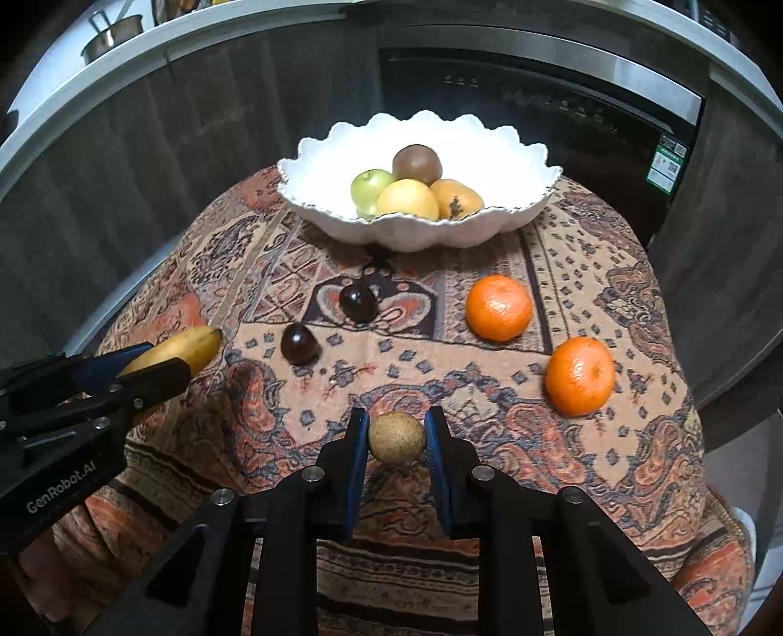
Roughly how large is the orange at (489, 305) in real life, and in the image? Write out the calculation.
Actual size ≈ 4.5 cm
Opposite edges: (466, 298), (531, 319)
Apparent size = √((531 − 466)² + (319 − 298)²) = 68 px
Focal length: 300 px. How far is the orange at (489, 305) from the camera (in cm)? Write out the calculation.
Distance from the camera = focal length × actual size / apparent size = 300 × 4.5 / 68 = 19.9 cm
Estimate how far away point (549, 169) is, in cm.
23.9
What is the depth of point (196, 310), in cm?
24.1
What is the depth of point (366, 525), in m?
0.141
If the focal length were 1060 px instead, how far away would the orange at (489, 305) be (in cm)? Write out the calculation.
Distance from the camera = focal length × actual size / apparent size = 1060 × 4.5 / 68 = 70.1 cm
